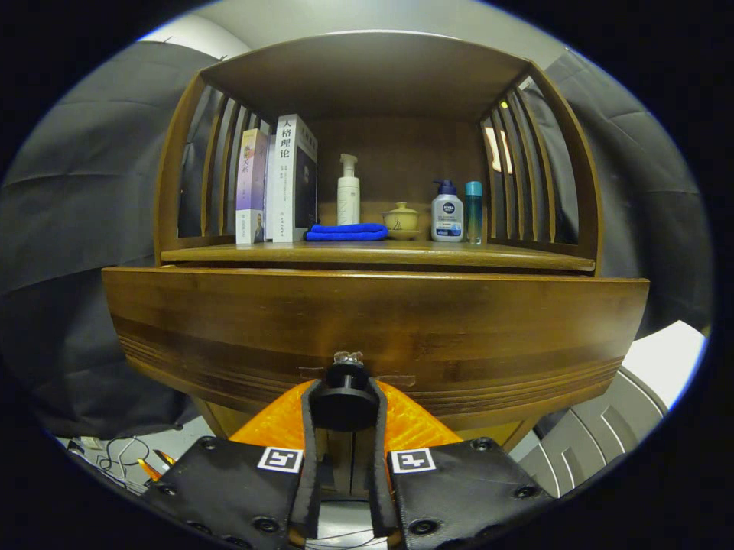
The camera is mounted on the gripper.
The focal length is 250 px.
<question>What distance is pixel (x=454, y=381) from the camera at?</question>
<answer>around 16.0cm</answer>
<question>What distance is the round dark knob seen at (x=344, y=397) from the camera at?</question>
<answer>around 11.1cm</answer>
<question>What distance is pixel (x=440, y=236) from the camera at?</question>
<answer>around 46.0cm</answer>
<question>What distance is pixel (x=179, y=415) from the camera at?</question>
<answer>around 59.5cm</answer>
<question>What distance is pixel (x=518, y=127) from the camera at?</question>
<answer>around 30.6cm</answer>
